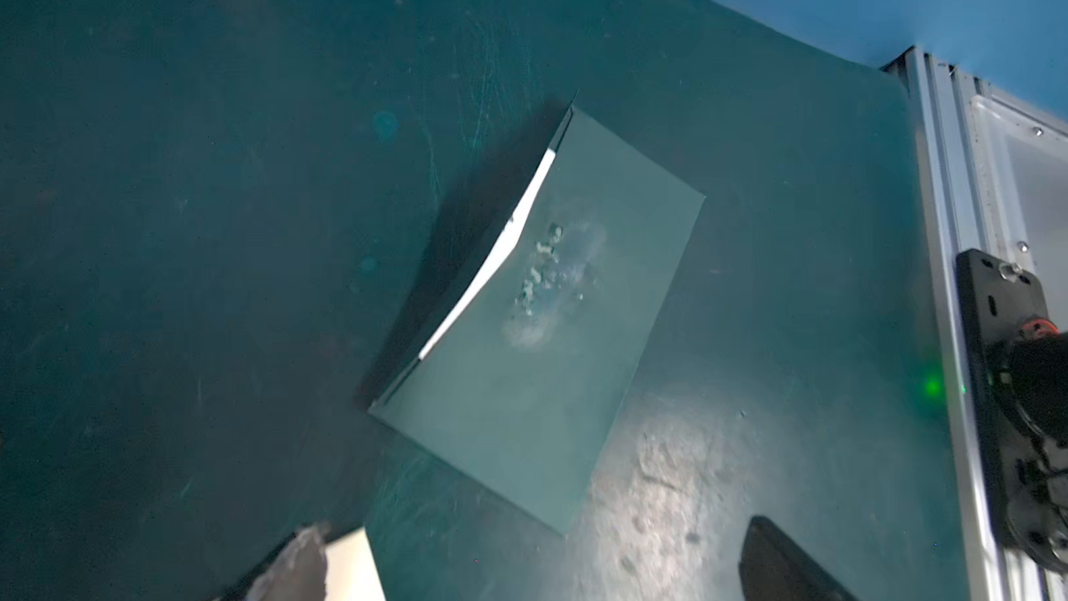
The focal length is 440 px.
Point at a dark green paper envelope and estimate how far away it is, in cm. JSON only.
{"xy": [508, 394], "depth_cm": 22.6}
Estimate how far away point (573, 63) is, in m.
0.315
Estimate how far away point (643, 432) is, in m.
0.237
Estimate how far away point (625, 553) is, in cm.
21.5
